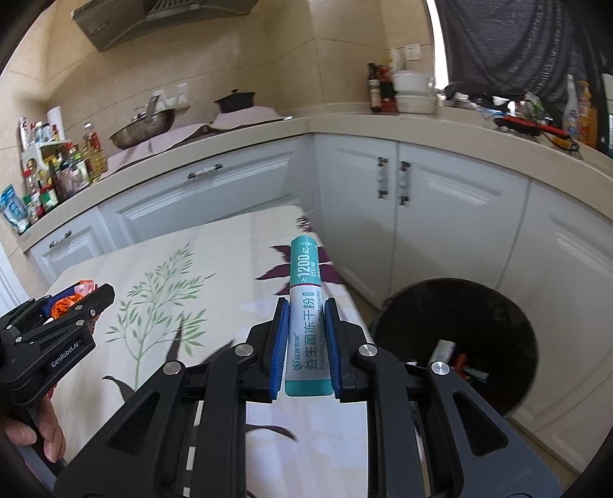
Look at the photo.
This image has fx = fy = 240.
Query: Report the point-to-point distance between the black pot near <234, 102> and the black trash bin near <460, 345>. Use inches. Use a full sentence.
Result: The black pot near <234, 102> and the black trash bin near <460, 345> sit about 44.4 in from each other.
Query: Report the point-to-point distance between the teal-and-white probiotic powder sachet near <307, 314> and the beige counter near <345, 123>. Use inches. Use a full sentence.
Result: The teal-and-white probiotic powder sachet near <307, 314> and the beige counter near <345, 123> sit about 26.2 in from each other.
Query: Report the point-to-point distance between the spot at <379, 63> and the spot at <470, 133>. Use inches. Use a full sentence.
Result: The spot at <379, 63> and the spot at <470, 133> sit about 34.1 in from each other.
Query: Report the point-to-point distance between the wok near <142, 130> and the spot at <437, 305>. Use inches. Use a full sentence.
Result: The wok near <142, 130> and the spot at <437, 305> sit about 41.2 in from each other.
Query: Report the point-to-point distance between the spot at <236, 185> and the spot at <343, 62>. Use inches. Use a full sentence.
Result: The spot at <236, 185> and the spot at <343, 62> sit about 28.1 in from each other.
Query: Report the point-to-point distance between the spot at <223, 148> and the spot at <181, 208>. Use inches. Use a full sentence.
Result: The spot at <223, 148> and the spot at <181, 208> sit about 9.5 in from each other.
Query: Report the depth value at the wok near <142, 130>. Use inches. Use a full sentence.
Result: Looking through the camera, the wok near <142, 130> is about 25.4 in away.
